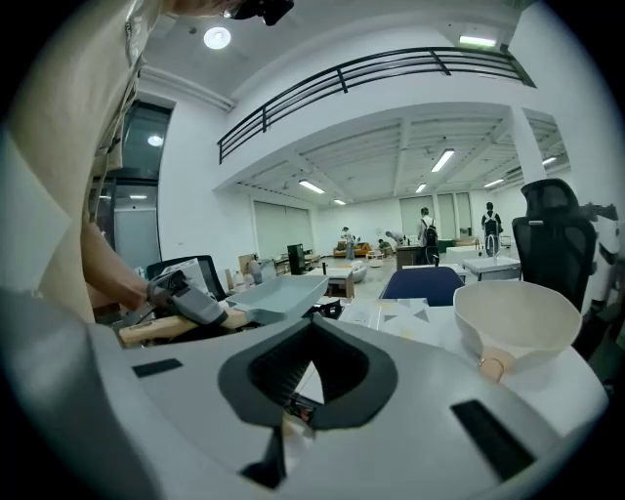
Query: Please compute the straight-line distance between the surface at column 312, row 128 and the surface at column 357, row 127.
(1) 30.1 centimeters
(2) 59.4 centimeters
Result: 2
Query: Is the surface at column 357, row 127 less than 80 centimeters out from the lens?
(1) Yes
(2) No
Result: 2
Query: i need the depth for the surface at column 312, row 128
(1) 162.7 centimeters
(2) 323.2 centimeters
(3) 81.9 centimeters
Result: 1
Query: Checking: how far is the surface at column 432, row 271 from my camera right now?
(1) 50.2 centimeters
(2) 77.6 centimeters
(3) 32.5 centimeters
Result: 1
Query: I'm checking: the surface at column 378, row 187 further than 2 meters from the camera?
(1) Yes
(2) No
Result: 1
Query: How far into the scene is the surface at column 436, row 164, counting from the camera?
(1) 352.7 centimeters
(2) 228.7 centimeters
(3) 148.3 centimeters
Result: 2
